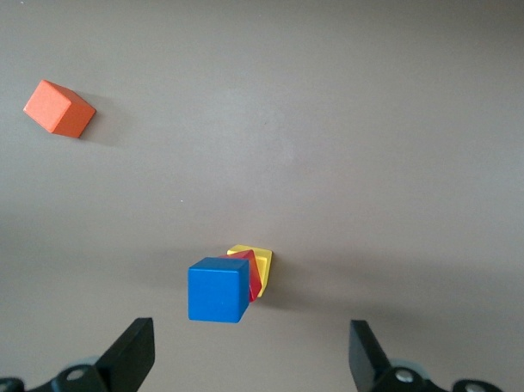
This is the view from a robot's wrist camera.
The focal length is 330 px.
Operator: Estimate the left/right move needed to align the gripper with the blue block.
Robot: 4.2 cm to the left, approximately.
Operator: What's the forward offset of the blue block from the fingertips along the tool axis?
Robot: Roughly 13.5 cm ahead of the tips.
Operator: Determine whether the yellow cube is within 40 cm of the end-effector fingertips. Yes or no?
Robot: Yes
